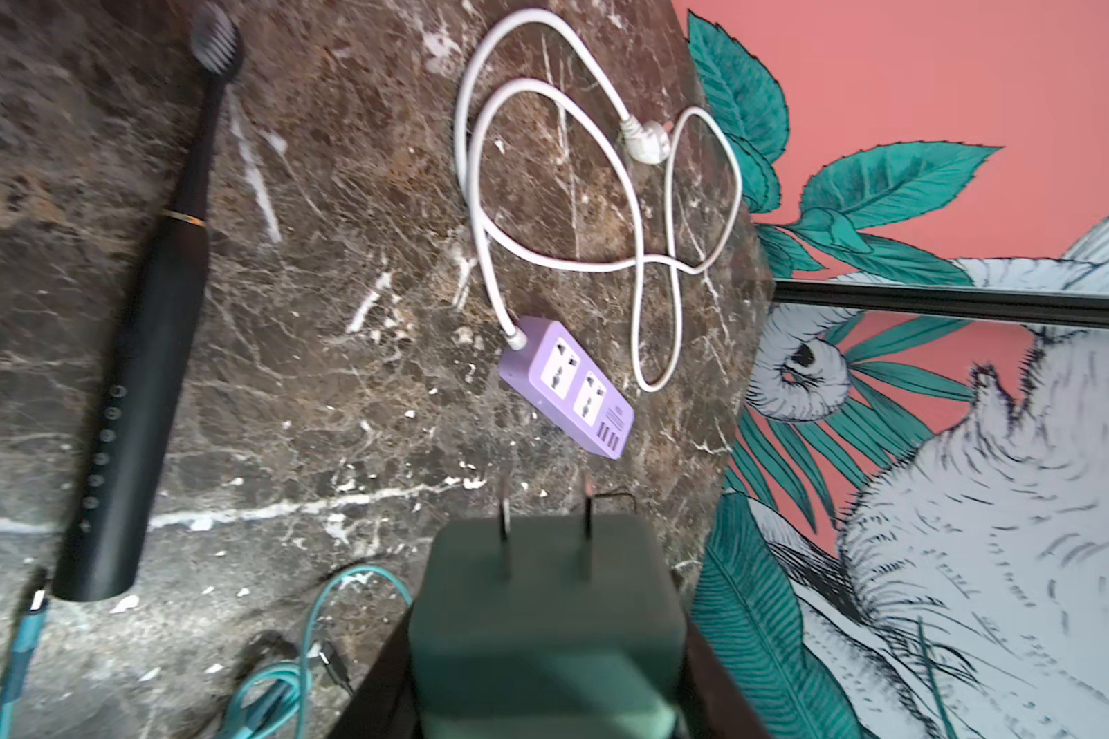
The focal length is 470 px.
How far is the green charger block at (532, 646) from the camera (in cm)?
6.7
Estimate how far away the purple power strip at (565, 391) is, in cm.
36.6
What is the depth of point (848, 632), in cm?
67.3
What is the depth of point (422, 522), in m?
0.306
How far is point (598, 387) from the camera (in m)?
0.389
